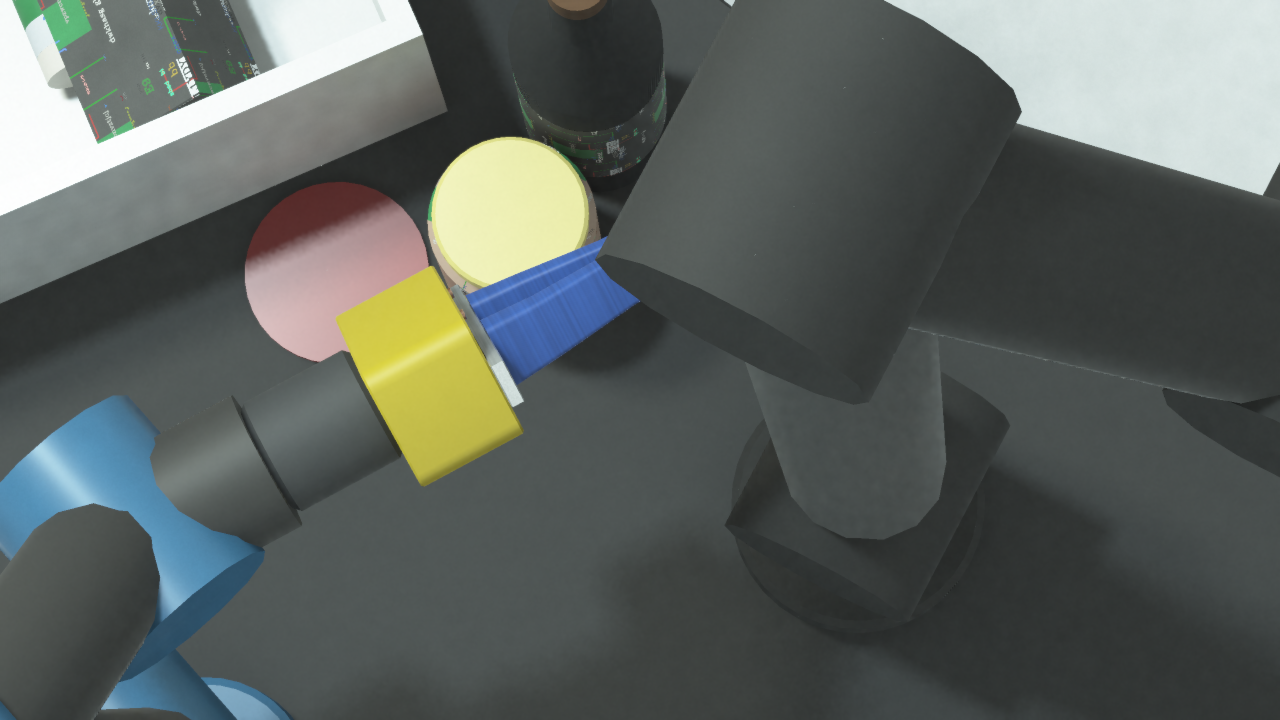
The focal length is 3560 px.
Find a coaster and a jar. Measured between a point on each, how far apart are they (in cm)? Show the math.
Coaster: at (327, 262), depth ~ 191.5 cm
Jar: at (508, 211), depth ~ 178.8 cm
Difference in the image plane ~ 10.4 cm
Depth difference = 191.5 - 178.8 = 12.7 cm
Straight-line distance = sqrt(difference in the image plane**2 + depth difference**2) = sqrt(10.4**2 + 12.7**2) = 16.4 cm
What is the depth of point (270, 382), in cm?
190.9
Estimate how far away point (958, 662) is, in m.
1.879
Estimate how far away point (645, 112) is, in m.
1.789
